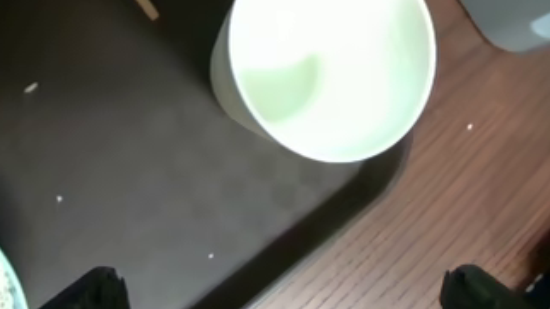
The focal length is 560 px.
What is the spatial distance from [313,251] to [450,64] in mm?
125

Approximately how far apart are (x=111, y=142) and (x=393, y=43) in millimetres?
127

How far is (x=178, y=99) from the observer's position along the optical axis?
0.249 meters

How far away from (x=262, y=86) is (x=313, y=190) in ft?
0.186

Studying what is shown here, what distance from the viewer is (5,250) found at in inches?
9.12

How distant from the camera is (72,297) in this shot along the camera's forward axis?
8.2 cm

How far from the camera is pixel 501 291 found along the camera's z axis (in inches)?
3.21

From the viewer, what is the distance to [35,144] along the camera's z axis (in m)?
0.233

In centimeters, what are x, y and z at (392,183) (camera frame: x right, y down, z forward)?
(5.7, 1.4, 27.0)

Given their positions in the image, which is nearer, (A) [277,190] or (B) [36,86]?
(B) [36,86]

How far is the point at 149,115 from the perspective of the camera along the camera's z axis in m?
0.246

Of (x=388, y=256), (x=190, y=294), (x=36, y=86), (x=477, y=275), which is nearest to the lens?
(x=477, y=275)

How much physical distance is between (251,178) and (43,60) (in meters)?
0.105

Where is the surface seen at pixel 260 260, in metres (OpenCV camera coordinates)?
(-0.007, 0.049, 0.263)

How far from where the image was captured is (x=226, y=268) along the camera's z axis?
0.260 meters

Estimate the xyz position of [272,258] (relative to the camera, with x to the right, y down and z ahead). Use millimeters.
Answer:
(-1, 48, 264)

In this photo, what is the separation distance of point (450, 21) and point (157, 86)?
16.0 cm

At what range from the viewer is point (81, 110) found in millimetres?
238

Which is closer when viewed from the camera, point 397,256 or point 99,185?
point 99,185

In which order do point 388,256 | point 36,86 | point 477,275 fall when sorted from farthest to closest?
point 388,256 → point 36,86 → point 477,275

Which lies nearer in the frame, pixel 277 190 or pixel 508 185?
pixel 277 190

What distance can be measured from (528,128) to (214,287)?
0.193 m

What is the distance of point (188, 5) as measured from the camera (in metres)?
0.249
